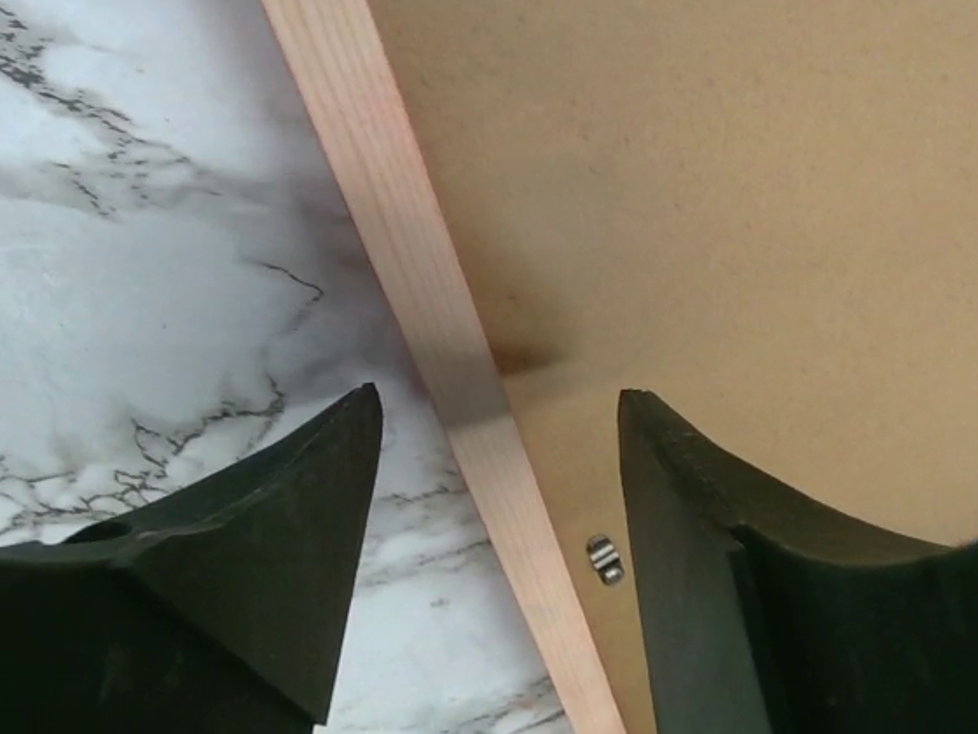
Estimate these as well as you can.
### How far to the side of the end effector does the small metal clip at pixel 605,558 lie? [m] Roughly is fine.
Right by 0.03 m

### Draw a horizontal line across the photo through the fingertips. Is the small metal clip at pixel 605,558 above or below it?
Below

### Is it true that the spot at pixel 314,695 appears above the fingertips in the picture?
No

